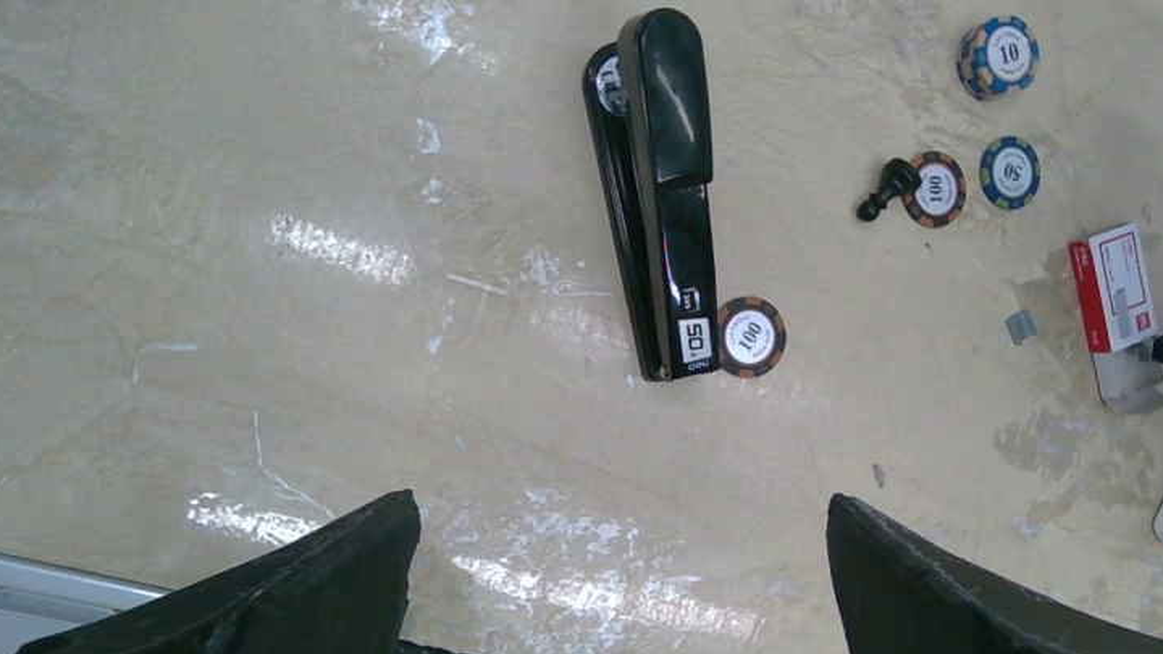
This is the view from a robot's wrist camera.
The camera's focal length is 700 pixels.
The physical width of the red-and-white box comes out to 4.1 centimeters.
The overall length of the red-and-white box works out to 6.6 centimeters.
